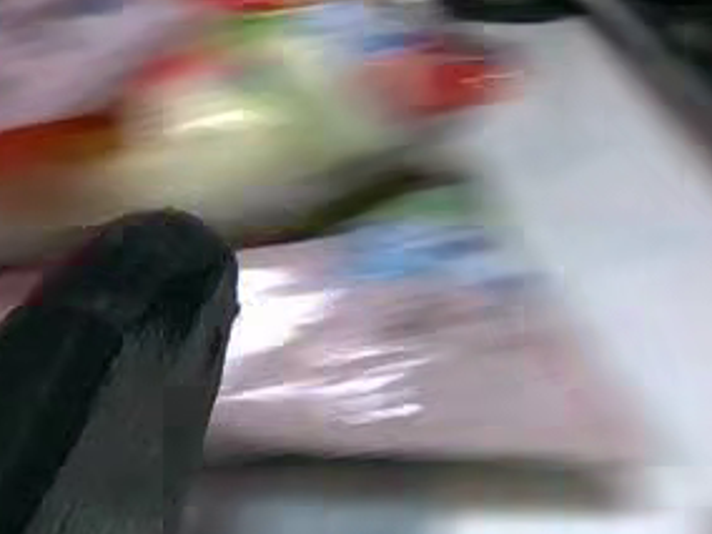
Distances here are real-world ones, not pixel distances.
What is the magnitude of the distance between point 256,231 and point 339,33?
0.139 ft

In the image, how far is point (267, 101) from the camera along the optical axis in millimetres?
177

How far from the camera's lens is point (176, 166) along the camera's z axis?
6.72 inches

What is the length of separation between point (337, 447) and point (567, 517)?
0.037 meters

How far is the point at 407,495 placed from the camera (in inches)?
6.40

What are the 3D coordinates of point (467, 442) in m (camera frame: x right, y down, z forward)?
(0.018, 0.028, 0.163)

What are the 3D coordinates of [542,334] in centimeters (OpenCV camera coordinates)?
(3.7, 1.3, 20.0)

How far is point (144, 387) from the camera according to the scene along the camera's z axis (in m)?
0.082

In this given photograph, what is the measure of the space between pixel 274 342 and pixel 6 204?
0.047 metres

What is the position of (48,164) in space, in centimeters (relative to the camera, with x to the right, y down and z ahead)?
(-4.7, -1.6, 16.4)

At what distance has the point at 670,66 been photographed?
0.414 meters

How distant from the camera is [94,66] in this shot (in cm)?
17.2

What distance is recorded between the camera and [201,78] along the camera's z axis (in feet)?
0.575

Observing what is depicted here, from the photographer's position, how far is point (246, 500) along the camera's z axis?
0.532ft

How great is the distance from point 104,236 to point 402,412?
0.075 m

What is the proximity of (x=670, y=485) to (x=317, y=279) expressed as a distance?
6.7 centimetres

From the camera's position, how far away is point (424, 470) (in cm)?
16.9
